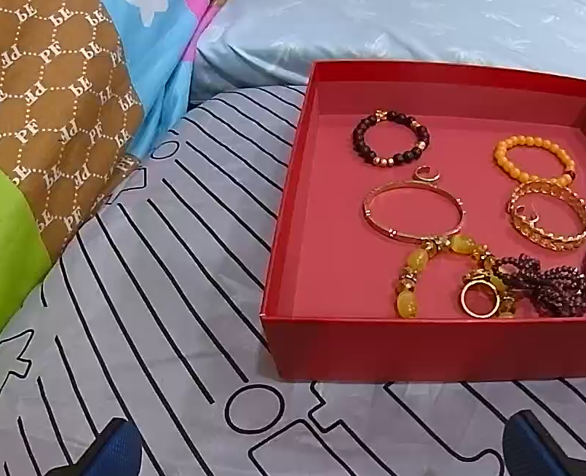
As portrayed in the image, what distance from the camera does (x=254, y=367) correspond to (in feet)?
0.660

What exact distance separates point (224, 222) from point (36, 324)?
132mm

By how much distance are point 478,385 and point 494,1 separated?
0.530 metres

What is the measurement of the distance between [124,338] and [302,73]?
294mm

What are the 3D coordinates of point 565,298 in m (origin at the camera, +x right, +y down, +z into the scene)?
(0.139, 0.028, 0.196)

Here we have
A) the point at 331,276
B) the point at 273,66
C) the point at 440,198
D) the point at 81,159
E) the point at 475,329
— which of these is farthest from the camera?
the point at 273,66

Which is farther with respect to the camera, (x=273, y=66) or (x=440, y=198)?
(x=273, y=66)

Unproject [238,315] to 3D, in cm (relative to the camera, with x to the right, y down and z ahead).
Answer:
(-2.8, 3.9, 22.4)

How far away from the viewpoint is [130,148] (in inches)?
14.18

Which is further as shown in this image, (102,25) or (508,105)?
(508,105)

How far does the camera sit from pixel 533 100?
0.317 meters

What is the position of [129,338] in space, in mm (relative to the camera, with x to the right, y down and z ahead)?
(-86, 51, 219)

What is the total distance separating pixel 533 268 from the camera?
210 millimetres

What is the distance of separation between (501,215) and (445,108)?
12.2cm

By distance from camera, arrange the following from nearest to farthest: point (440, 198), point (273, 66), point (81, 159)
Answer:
point (440, 198) < point (81, 159) < point (273, 66)

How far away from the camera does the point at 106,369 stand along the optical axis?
0.678ft

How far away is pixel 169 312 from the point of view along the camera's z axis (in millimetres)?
230

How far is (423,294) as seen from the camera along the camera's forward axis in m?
0.220

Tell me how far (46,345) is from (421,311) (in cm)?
20.4

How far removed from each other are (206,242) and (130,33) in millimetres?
206

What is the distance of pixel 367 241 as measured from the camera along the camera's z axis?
0.251 meters

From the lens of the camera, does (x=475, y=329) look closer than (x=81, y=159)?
Yes

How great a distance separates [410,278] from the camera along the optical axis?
0.220m
